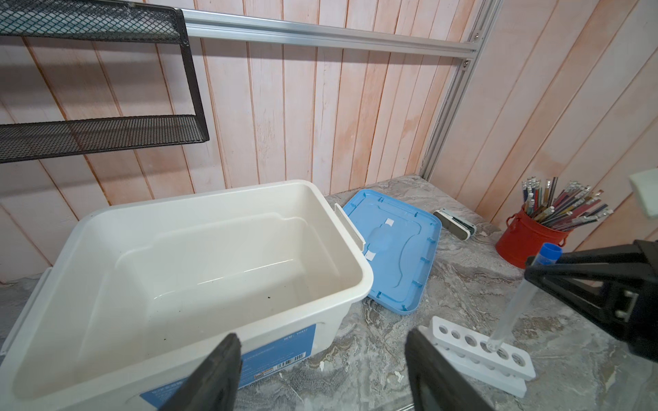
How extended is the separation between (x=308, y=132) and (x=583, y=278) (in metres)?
0.507

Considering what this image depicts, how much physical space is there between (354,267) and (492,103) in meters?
0.686

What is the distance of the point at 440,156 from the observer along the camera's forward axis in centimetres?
83.4

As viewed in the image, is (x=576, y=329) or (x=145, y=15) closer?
(x=145, y=15)

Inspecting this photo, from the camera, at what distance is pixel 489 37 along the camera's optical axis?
2.082 feet

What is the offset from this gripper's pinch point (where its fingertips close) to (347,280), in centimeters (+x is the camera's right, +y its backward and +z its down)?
(3.5, -21.5, 3.5)

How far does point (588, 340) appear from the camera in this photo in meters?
0.426

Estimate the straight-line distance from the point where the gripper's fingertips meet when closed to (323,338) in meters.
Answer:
0.260

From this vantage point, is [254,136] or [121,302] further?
[254,136]

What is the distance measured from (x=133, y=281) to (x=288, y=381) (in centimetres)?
27.8

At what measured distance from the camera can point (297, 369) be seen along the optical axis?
0.346 m

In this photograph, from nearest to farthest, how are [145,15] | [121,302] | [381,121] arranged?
[145,15] → [121,302] → [381,121]

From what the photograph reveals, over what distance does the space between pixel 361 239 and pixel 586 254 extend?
0.759 feet

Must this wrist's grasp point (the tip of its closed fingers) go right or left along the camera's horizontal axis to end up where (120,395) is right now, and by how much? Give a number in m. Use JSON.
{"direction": "left", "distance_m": 0.176}

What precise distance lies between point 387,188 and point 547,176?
1.335 ft

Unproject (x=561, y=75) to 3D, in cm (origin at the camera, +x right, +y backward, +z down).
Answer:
(55.9, -53.8, -29.9)

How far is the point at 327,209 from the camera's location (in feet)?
1.173

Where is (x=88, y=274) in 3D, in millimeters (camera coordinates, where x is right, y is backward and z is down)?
(-276, -273, 69)

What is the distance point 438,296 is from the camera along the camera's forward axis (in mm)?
468

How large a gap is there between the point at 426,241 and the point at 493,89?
1.519ft

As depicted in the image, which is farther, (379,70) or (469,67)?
(469,67)

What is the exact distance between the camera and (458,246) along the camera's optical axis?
0.584m

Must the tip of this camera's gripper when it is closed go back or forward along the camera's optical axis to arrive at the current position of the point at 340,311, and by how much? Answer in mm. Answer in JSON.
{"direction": "forward", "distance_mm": 196}

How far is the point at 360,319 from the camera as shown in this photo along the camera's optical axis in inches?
16.31

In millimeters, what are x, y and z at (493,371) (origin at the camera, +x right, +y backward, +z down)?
(267, -358, 231)

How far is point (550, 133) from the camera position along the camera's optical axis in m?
0.578

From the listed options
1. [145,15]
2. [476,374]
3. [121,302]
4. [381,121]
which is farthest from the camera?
[381,121]
